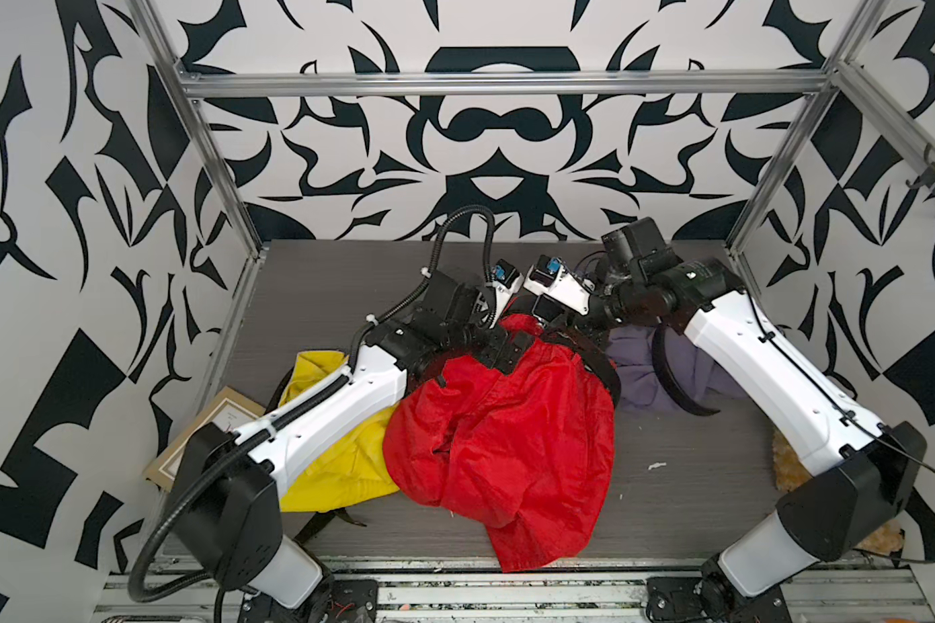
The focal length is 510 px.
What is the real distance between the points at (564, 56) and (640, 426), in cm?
69.0
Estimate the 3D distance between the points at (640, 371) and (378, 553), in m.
0.559
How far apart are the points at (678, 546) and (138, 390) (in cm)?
93.6
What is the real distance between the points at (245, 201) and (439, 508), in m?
0.826
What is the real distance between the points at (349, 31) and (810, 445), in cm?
88.4
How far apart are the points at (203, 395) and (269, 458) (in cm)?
69.4
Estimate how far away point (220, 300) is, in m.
1.160
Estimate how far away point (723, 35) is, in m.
0.894
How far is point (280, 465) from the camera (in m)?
0.443
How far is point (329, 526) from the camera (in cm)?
81.8
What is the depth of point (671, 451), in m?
0.940
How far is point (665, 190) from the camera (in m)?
1.166
